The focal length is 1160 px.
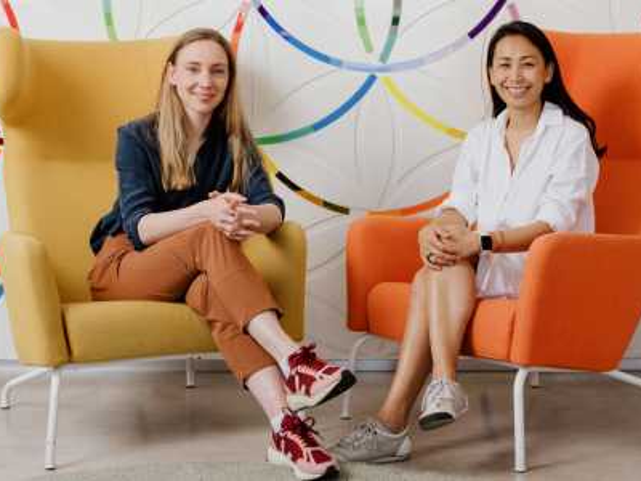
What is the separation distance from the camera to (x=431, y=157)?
11.9 feet

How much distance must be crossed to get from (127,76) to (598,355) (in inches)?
61.3

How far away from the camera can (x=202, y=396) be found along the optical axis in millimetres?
3420

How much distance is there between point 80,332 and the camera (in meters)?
2.68

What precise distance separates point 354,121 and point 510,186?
789 millimetres

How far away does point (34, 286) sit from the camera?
2.64 metres

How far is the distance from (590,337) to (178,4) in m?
1.69

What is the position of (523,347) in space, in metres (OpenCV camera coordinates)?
(0.45, 0.24, 2.58)

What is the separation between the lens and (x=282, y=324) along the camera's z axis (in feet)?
9.49

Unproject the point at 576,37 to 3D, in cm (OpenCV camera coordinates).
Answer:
(73, -58, 329)

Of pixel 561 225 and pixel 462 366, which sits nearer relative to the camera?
pixel 561 225

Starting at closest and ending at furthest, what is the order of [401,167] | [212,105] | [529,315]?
1. [529,315]
2. [212,105]
3. [401,167]

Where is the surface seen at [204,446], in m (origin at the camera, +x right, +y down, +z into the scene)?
(-0.29, 0.51, 2.87)

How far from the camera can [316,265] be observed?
364 centimetres

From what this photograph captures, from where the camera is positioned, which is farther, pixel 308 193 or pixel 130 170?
pixel 308 193

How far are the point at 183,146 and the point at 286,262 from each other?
0.43m

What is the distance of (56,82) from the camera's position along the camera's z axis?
3.28 meters

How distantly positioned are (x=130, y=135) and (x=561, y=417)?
1383mm

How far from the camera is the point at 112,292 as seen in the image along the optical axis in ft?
9.54

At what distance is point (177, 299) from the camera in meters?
2.84

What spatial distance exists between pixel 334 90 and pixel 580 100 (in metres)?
0.78

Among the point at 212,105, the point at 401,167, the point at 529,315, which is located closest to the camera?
the point at 529,315
